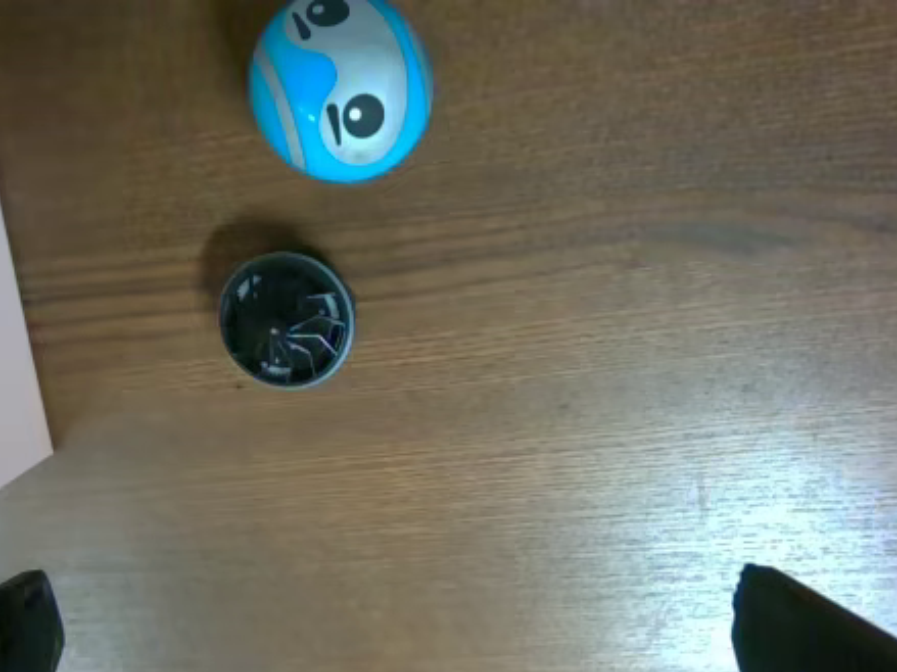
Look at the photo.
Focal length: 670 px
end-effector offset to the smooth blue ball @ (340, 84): left by 0 inches, up by 3 inches and forward by 5 inches
